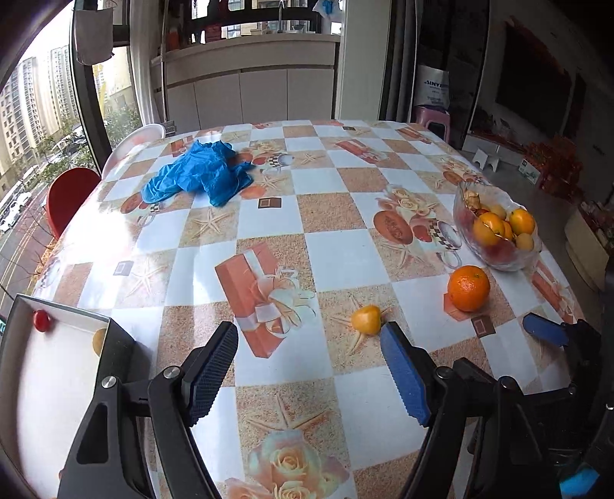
Return the name of the smaller real object: the big orange @ (468,288) or the small yellow fruit @ (367,319).
The small yellow fruit.
With respect to the small yellow fruit @ (367,319), what is the relative position of the big orange @ (468,288) along the camera's left/right, up/down and forward/back axes?
Right: 0.09 m / up: 0.02 m / forward: 0.01 m.
